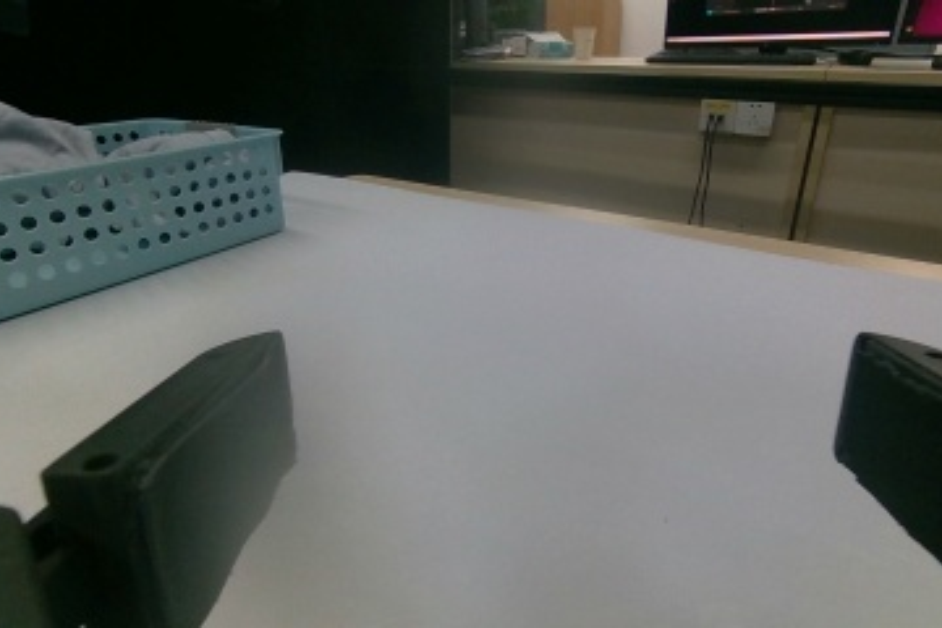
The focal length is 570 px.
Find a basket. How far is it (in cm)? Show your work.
Pixel: (71, 228)
Endpoints: (104, 164), (129, 279)
Span in the image = √((129 − 104)² + (279 − 164)²) = 118 px
True span ≈ 7.8 cm
Distance from the camera = focal length × true span ÷ span in the image = 570 × 7.8 ÷ 118 = 37.7 cm
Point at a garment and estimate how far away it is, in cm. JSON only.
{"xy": [14, 142], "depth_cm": 40.7}
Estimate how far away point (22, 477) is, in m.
0.221
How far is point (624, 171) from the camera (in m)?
1.538
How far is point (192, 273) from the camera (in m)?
0.411
